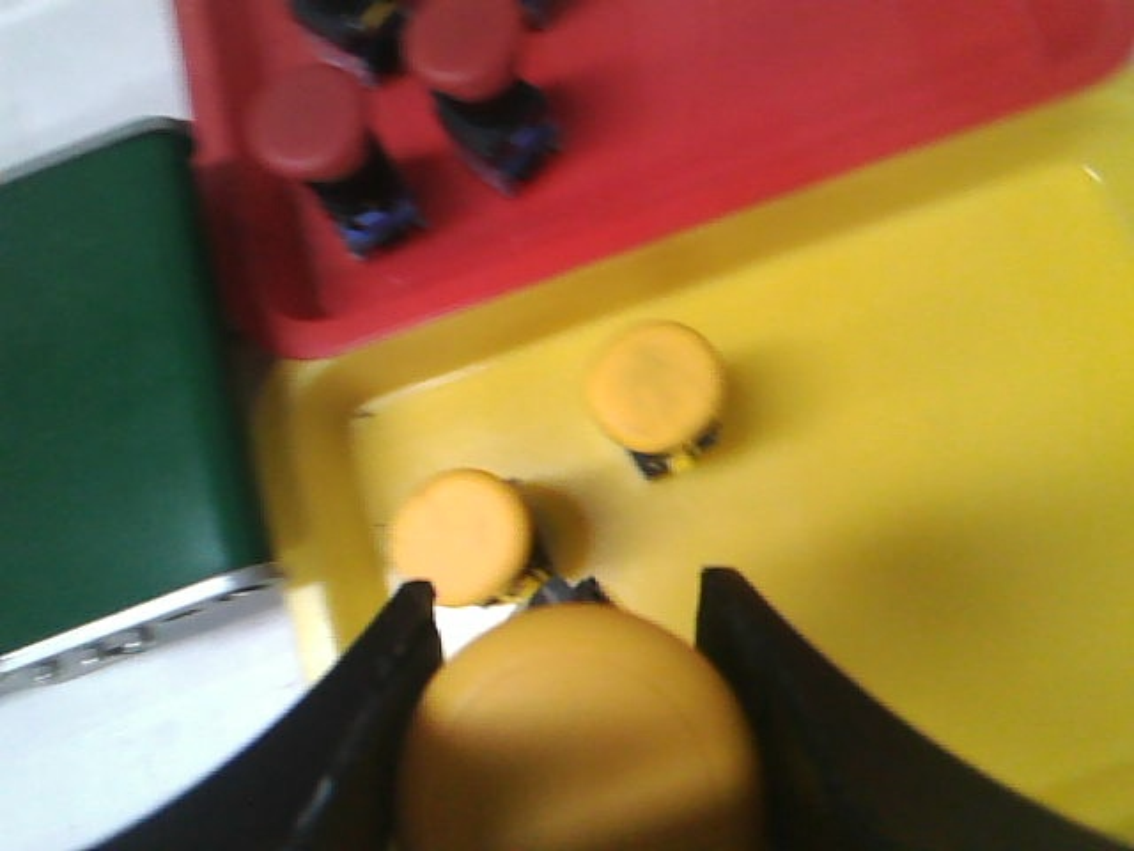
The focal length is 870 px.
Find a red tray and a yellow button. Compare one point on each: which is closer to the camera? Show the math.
Red tray: pixel (746, 126), depth: about 33.5 cm
Yellow button: pixel (580, 727), depth: about 8.6 cm
Comparison: 8.6 < 33.5
Answer: yellow button
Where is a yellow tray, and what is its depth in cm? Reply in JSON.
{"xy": [920, 463], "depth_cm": 30.1}
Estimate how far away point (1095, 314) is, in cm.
30.4
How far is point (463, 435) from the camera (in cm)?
32.1
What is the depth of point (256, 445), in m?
0.275
